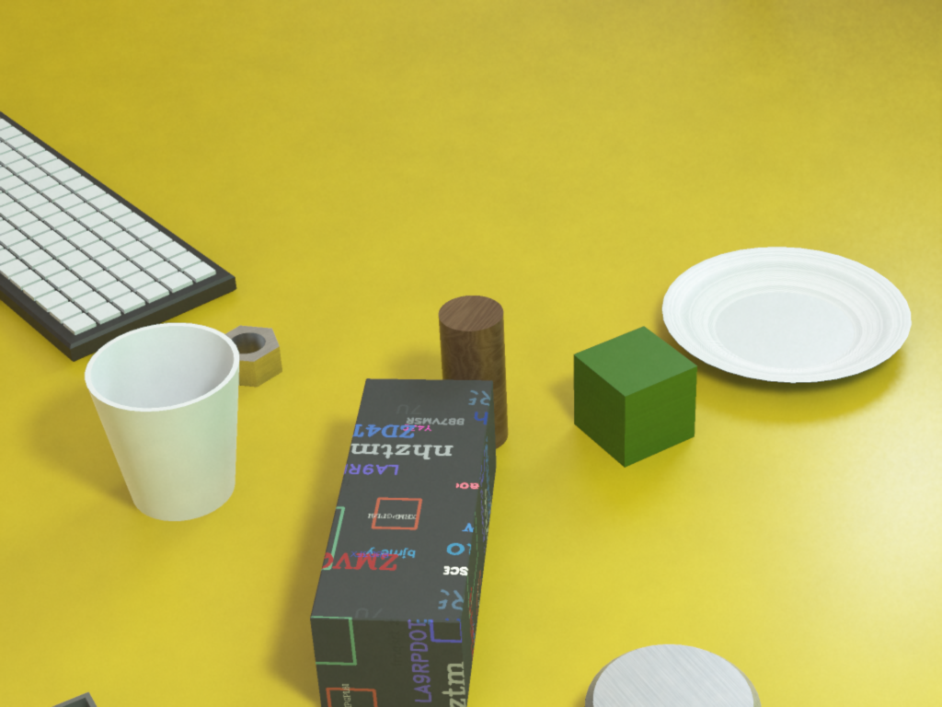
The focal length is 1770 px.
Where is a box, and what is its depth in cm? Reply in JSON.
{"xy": [407, 547], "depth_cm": 90.9}
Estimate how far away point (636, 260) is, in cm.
125.0
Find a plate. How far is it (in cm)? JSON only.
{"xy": [786, 314], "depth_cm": 117.8}
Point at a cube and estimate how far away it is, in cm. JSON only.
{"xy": [635, 396], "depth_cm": 103.2}
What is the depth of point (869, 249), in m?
1.248
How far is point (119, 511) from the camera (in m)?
1.044
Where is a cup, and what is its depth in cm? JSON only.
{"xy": [175, 440], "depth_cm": 99.0}
